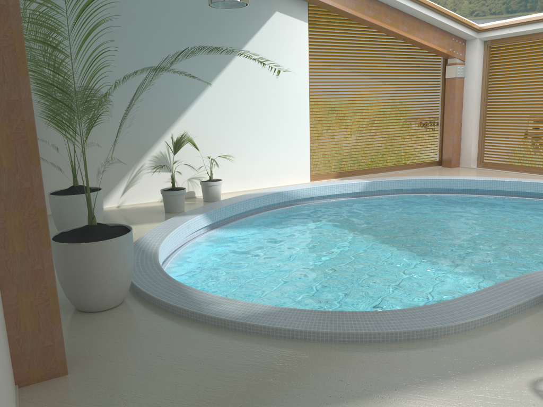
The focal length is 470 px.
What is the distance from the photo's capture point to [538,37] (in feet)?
32.7

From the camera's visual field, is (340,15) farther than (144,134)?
Yes

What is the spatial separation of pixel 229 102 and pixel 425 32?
4956 millimetres

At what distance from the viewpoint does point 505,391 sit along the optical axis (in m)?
2.73

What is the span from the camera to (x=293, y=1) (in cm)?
923

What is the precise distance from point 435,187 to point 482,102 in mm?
3097

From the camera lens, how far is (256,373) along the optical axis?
118 inches

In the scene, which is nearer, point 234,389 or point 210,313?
point 234,389

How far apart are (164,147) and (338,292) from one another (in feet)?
15.9

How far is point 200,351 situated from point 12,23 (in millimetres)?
2329

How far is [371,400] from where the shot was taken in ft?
8.78

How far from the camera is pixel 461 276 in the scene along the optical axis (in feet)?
17.1

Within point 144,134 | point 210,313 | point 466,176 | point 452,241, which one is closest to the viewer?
point 210,313

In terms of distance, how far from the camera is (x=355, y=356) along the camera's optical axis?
315 centimetres

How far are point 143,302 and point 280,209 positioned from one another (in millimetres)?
4957

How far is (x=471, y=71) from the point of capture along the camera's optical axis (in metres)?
11.2

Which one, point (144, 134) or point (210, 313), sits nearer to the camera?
point (210, 313)

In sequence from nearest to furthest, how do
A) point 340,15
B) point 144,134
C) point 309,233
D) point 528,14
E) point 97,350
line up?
point 97,350 < point 309,233 < point 144,134 < point 340,15 < point 528,14

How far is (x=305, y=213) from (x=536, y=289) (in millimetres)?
4841

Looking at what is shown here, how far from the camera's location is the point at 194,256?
620 centimetres

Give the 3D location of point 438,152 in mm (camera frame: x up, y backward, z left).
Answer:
(1349, -12397, -4410)

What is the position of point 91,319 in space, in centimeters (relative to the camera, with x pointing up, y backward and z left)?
(-95, -383, 147)

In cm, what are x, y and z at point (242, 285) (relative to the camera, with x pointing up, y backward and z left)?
(-90, -514, 32)
